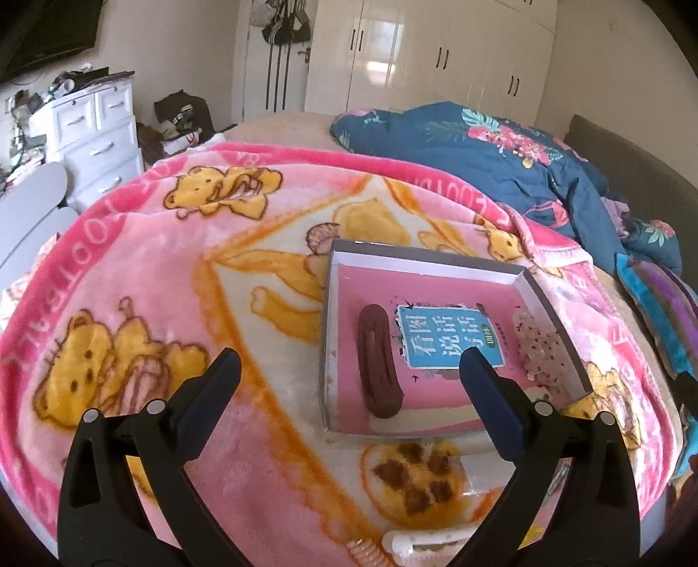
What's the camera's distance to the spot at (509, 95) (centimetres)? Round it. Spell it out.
One hundred eighty-eight centimetres
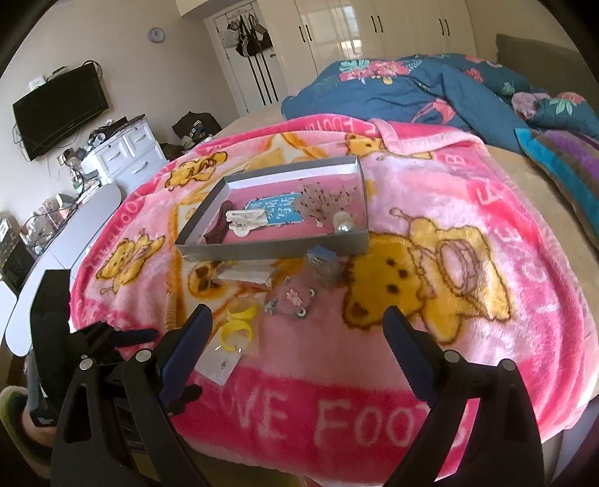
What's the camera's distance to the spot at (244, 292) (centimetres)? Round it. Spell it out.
Twenty-eight centimetres
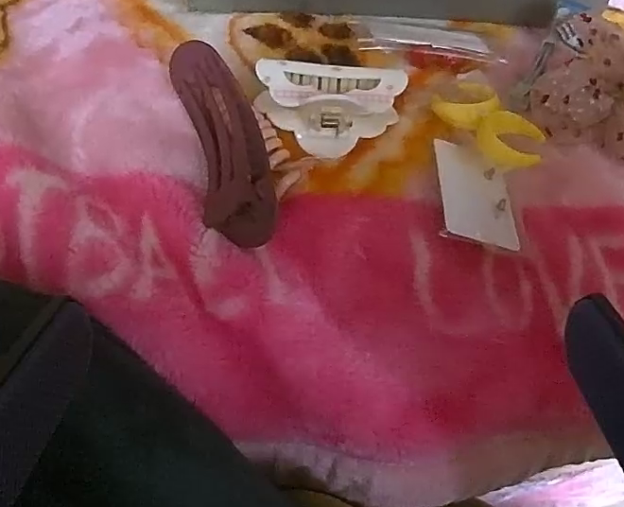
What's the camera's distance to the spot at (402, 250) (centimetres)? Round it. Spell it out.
Twenty-six centimetres
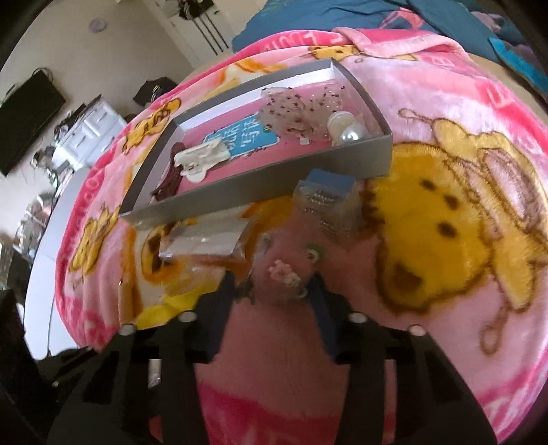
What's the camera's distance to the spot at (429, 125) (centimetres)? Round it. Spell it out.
Fourteen centimetres
